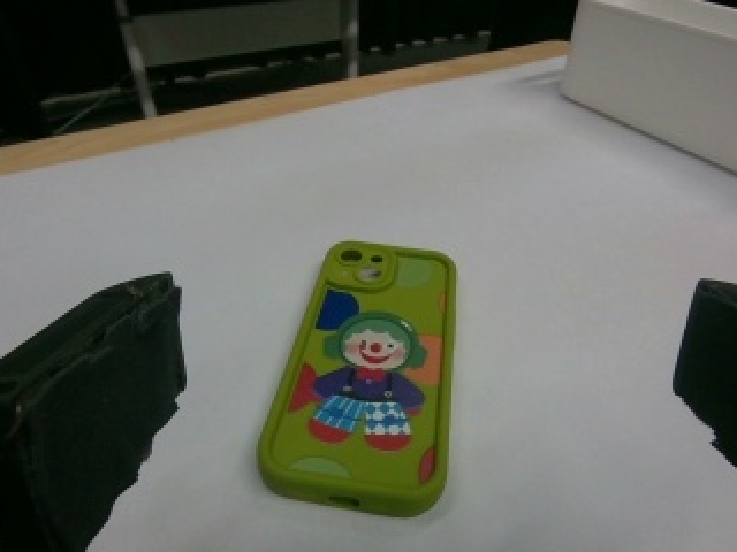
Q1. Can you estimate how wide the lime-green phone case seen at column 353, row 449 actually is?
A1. ~74 mm

